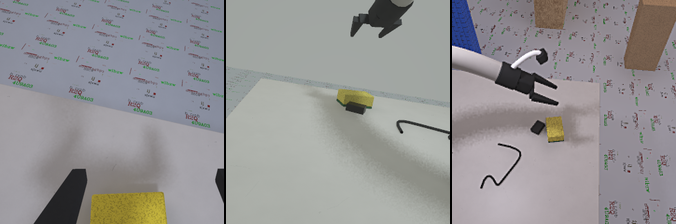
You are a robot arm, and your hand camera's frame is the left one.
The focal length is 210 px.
1. Give the straight-line distance between the sponge and the tool tip.
Options: 0.15 m | 0.34 m
0.15 m
